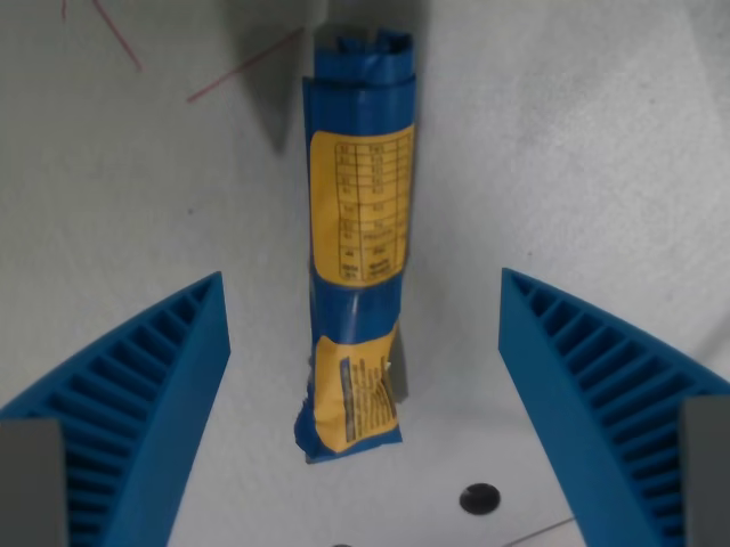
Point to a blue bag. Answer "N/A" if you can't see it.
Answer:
(x=356, y=285)
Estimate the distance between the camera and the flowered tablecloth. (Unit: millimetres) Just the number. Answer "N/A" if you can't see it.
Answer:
N/A
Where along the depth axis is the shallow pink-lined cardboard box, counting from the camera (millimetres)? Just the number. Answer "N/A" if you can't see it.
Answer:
N/A
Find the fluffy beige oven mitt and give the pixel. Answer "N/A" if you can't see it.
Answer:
N/A
